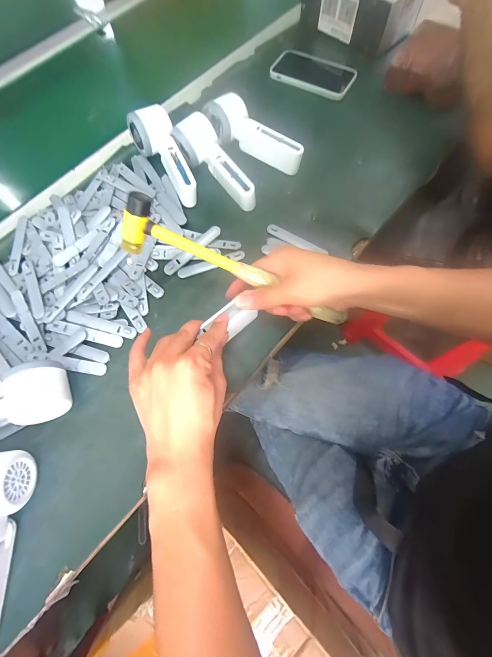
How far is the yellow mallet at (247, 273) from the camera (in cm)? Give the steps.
Edges: (127, 196), (339, 324)
Actual span: about 27.6 cm
Span in the image = sqrt((339 - 127)^2 + (324 - 196)^2) = 248 px
Focal length: about 300 px
Distance = focal length * actual span / span in the image = 300 * 27.6 / 248 = 33.4 cm
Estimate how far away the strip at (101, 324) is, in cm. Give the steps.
Edges: (66, 314), (136, 334)
Actual span: about 9.3 cm
Span in the image = sqrt((136 - 66)^2 + (334 - 314)^2) = 73 px
Distance = focal length * actual span / span in the image = 300 * 9.3 / 73 = 38.2 cm
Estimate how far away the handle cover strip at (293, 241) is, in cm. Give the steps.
Edges: (268, 225), (327, 254)
Actual span: about 9.3 cm
Span in the image = sqrt((327 - 268)^2 + (254 - 225)^2) = 66 px
Distance = focal length * actual span / span in the image = 300 * 9.3 / 66 = 42.3 cm
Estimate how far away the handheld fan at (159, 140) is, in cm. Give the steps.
Edges: (146, 106), (189, 208)
Actual span: about 16.5 cm
Span in the image = sqrt((189 - 146)^2 + (208 - 106)^2) = 111 px
Distance = focal length * actual span / span in the image = 300 * 16.5 / 111 = 44.6 cm
